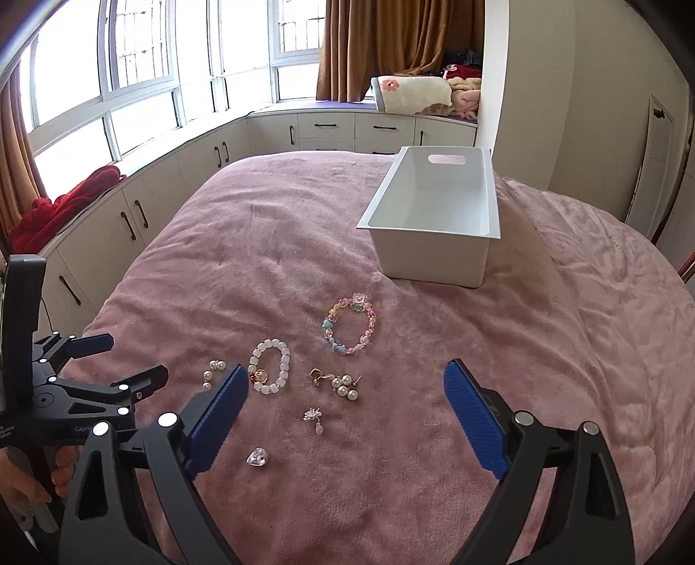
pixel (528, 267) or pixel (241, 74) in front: pixel (528, 267)
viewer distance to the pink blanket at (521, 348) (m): 0.261
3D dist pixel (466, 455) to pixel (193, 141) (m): 1.462
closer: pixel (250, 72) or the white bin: white bin
